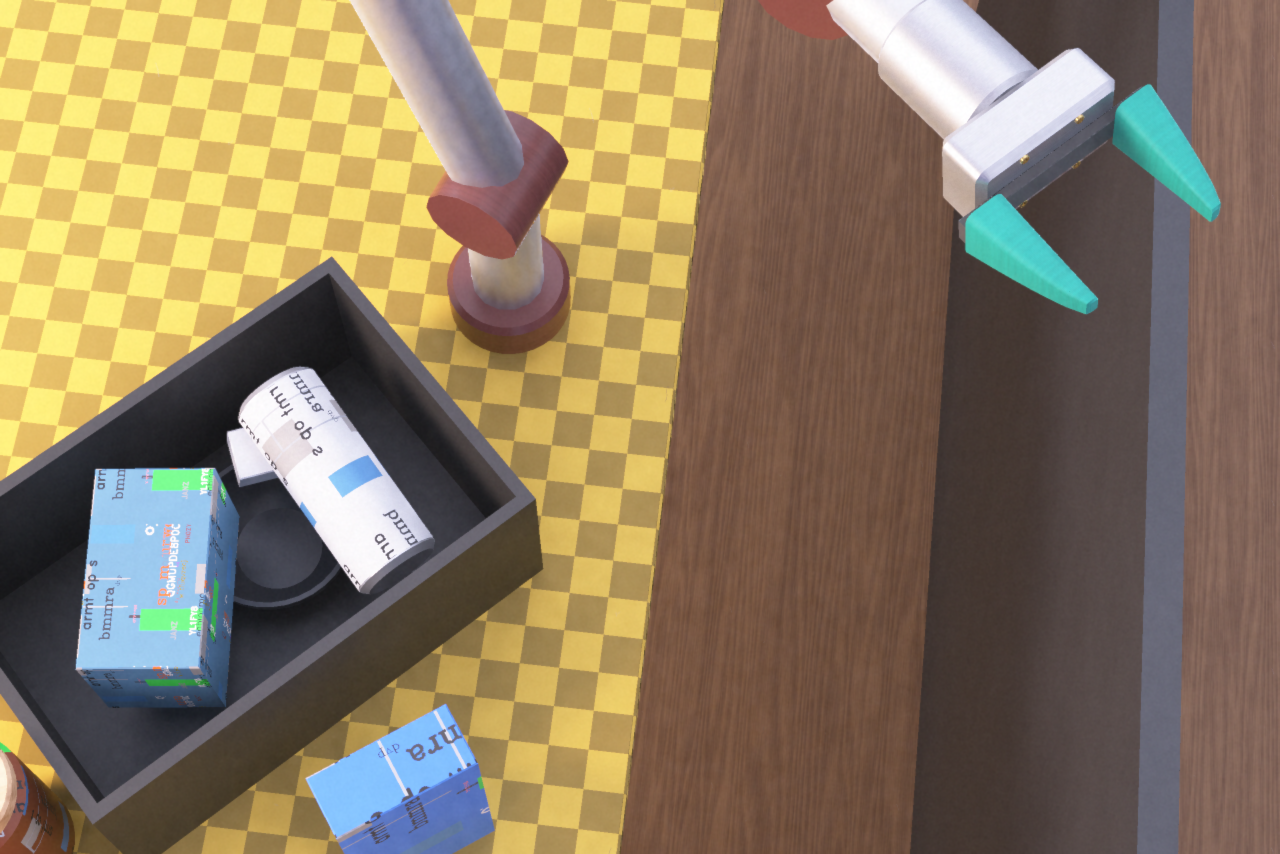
### What distance separates the can at pixel (336, 479) from the camera?
It's roughly 1.23 meters from the lens.

### How far is it from the box at pixel (407, 792) over to the point at (392, 757)?
roughly 0.02 meters

### Say the depth of the box at pixel (407, 792).
That's 1.12 meters.

### Of the point at (855, 19) and the point at (257, 333), which lies nearer to the camera?
The nearer one is the point at (855, 19).

### How distant is the can at pixel (336, 479) from the point at (567, 568)?
I get 0.17 meters.

